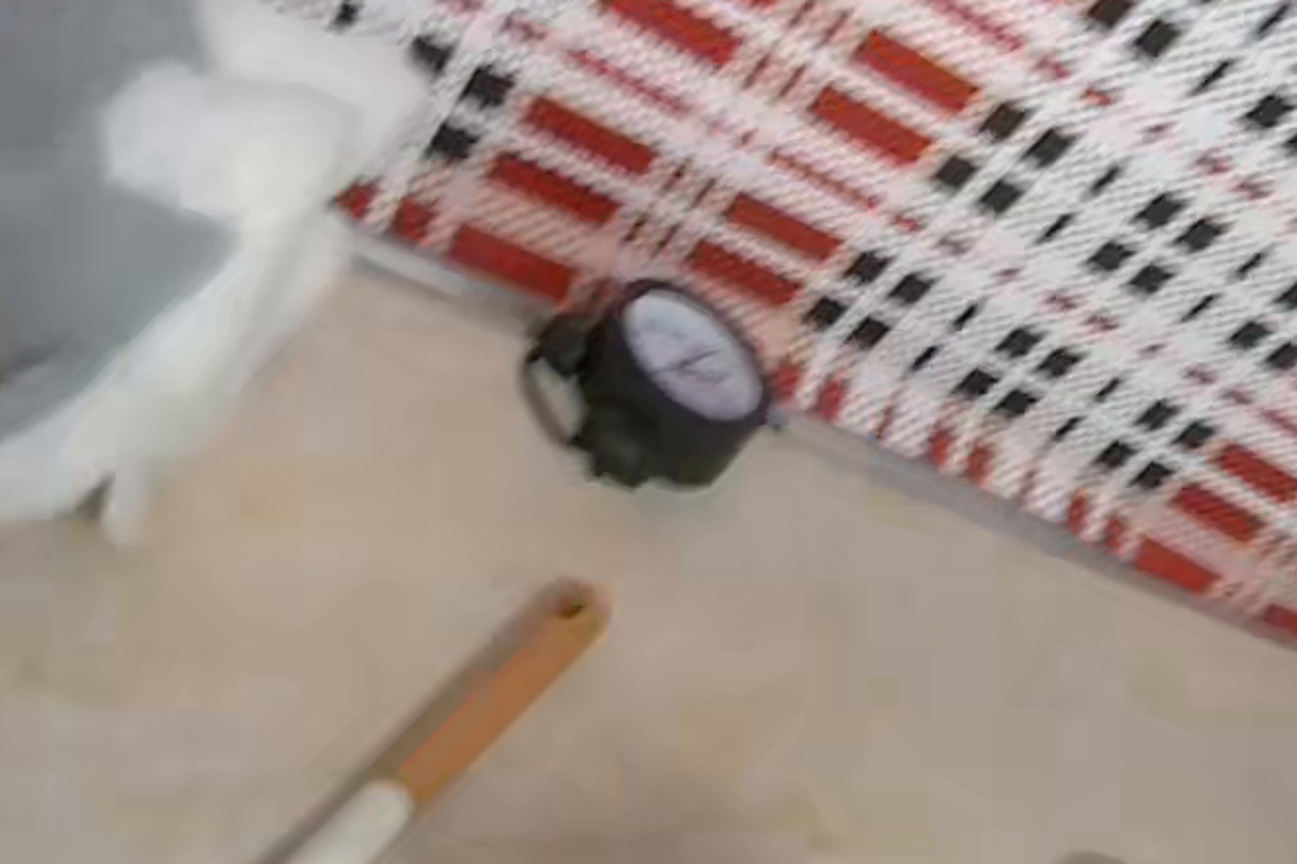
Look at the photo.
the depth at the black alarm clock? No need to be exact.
about 584 millimeters
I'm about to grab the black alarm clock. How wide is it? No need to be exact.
about 96 millimeters
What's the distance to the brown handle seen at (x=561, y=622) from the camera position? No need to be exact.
about 475 millimeters
